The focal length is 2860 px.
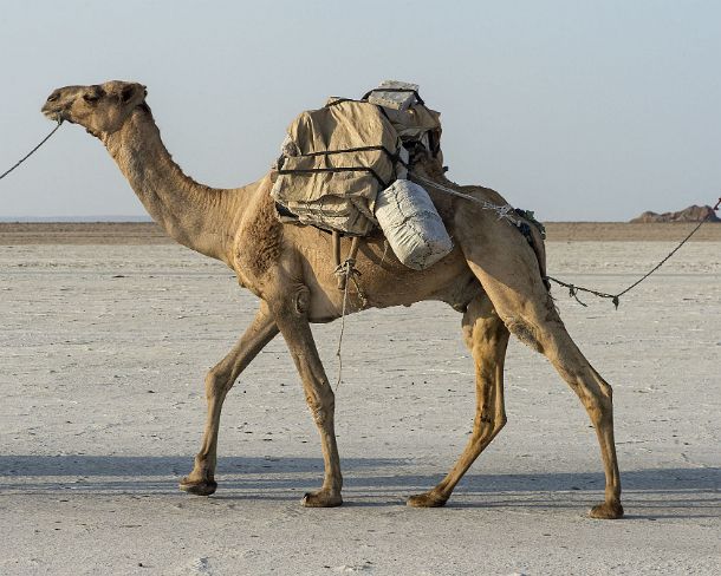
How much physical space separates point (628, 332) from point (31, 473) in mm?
18193

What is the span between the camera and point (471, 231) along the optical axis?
16.4 meters

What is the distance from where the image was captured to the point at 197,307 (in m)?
43.5

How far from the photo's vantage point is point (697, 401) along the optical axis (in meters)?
24.7

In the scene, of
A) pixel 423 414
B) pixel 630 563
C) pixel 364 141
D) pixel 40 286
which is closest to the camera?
pixel 630 563

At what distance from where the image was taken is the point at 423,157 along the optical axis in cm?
1728

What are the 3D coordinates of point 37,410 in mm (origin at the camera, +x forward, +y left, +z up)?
(23703, 2681, -1014)

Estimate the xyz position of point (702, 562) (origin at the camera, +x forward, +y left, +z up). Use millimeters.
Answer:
(14156, -1695, -1361)

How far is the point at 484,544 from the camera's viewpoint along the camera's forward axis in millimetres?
14930

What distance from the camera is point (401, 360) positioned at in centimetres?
3052

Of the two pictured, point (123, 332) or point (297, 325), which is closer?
point (297, 325)

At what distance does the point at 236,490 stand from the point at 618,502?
2890 mm

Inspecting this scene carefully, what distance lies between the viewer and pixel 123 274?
61.7m

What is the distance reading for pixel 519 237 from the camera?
647 inches

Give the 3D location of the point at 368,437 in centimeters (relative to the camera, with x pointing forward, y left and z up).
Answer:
(2156, -6, -113)

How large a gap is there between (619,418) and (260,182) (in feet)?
20.5

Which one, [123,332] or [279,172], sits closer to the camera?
[279,172]

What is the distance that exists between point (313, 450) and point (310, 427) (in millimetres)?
1753

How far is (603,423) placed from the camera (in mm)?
16031

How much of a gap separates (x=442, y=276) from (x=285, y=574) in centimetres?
352

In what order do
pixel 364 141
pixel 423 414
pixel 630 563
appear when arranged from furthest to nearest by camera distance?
1. pixel 423 414
2. pixel 364 141
3. pixel 630 563

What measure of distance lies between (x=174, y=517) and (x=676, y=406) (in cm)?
898

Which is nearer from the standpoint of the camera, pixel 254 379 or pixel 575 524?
pixel 575 524
